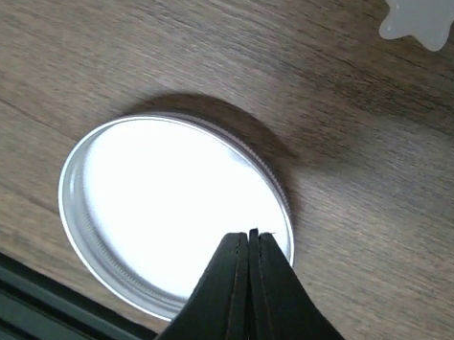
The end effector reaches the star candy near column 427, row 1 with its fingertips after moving 4.2 centimetres to the right, 6.0 centimetres up and 1.9 centimetres forward.
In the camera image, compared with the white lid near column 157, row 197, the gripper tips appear lower.
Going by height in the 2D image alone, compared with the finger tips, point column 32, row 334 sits lower.
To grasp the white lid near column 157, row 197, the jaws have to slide left.
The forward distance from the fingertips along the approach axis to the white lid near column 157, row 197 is 3.6 centimetres.
